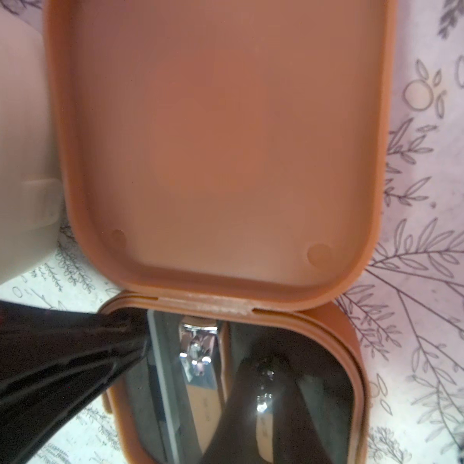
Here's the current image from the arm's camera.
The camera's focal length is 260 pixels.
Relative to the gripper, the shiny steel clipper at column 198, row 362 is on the left.
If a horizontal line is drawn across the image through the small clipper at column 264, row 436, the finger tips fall above it.
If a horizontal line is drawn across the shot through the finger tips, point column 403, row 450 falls below it.
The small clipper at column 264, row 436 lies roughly 3 cm from the fingertips.
